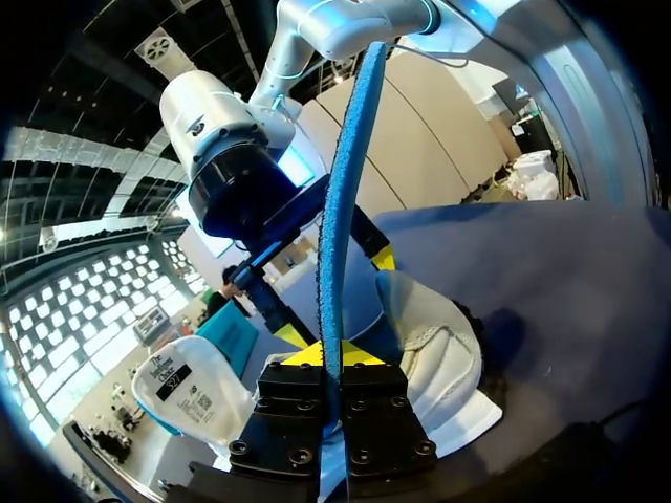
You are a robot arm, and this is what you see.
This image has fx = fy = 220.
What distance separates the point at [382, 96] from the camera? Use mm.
About 1835 mm.
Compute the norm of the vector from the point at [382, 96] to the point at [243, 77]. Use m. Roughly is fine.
About 3.94 m.
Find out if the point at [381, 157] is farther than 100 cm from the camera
Yes.
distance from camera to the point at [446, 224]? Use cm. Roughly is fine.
About 40 cm.
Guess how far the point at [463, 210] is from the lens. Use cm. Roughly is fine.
About 39 cm.
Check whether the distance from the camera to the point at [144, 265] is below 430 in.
Yes.
